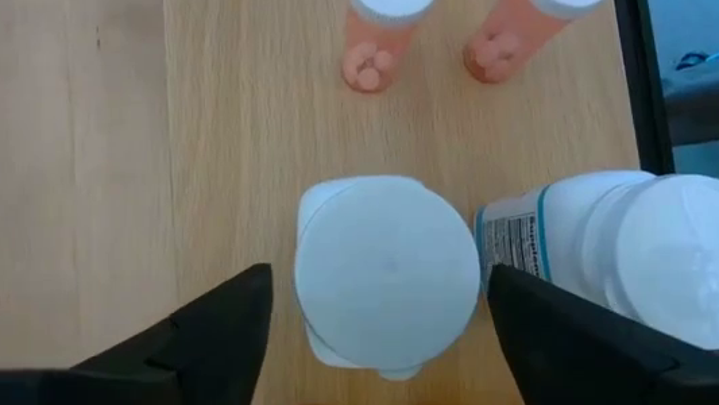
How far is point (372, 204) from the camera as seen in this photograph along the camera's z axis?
0.088 m

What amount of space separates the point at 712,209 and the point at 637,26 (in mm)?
193

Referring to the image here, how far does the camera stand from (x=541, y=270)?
0.406ft

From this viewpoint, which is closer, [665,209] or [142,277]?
[665,209]

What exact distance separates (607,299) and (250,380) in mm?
81

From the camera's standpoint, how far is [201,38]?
17.7 cm

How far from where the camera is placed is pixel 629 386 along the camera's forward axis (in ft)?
0.202

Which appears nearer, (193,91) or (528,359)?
(528,359)

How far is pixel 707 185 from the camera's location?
98 mm

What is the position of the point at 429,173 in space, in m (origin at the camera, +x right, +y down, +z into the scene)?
(0.028, -0.012, 0.179)

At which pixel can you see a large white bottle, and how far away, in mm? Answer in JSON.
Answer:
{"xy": [387, 272], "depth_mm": 87}

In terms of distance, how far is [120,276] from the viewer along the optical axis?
20.2cm

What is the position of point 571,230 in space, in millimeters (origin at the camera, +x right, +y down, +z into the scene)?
(53, 7, 112)

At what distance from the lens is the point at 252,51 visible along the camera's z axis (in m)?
0.178

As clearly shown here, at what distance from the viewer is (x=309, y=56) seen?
18.1cm

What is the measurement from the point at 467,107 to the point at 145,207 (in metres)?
0.157

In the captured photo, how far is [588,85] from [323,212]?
160 mm

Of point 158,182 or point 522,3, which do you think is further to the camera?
point 158,182
